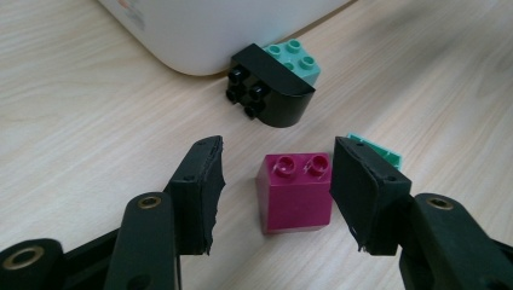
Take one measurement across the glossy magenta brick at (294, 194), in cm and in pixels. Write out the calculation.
Actual size ≈ 3.8 cm
Opposite edges: (293, 154), (295, 231)
Size in the image = sqrt((295 - 293)^2 + (231 - 154)^2) = 77 px
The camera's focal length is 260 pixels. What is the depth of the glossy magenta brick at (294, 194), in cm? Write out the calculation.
Distance from the camera = focal length * actual size / size in the image = 260 * 3.8 / 77 = 12.8 cm
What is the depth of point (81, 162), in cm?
13.6
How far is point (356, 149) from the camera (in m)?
0.09
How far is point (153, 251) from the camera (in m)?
0.05
